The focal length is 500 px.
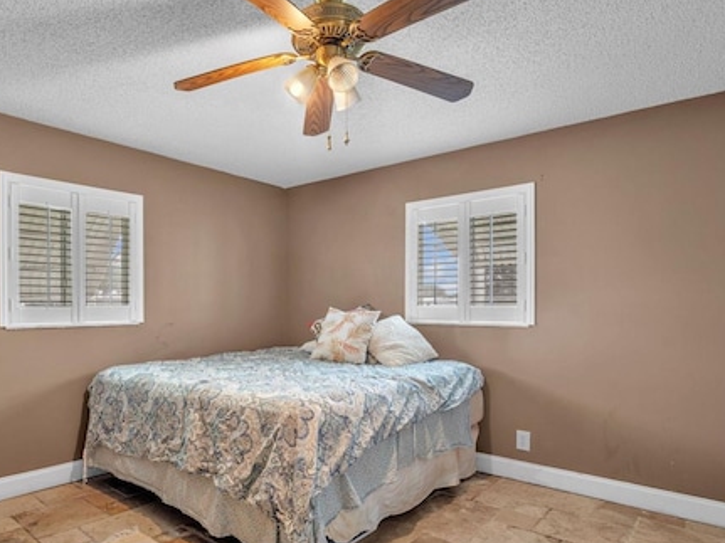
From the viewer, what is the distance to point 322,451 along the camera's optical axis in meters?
2.03

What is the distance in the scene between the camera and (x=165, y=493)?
2541 millimetres

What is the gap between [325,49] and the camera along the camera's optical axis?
1.89 meters

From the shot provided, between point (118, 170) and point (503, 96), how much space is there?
101 inches

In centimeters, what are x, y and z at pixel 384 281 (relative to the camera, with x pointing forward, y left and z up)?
(413, -16, -9)

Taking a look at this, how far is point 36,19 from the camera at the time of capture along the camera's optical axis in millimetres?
1947

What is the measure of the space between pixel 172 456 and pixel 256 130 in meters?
2.08

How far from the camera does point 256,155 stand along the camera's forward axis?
12.5 ft

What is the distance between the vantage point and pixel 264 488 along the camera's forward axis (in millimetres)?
1982

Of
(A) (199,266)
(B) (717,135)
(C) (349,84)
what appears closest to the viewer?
(C) (349,84)

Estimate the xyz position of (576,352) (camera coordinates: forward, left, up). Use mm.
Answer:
(3324, -1316, -518)

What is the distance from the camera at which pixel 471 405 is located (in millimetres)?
3454

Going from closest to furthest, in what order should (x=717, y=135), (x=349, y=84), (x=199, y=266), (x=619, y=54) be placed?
1. (x=349, y=84)
2. (x=619, y=54)
3. (x=717, y=135)
4. (x=199, y=266)

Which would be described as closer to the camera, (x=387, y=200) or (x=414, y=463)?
(x=414, y=463)

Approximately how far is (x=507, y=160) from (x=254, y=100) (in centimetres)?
179

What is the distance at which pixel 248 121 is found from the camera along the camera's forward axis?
3.13 metres

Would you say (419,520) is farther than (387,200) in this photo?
No

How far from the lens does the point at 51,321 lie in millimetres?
2963

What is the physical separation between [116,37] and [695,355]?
11.0 feet

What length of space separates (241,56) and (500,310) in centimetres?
234

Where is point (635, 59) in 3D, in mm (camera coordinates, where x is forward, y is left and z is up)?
(2604, -1247, 979)

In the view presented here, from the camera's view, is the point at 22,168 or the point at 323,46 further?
the point at 22,168

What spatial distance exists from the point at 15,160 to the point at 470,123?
2.83m
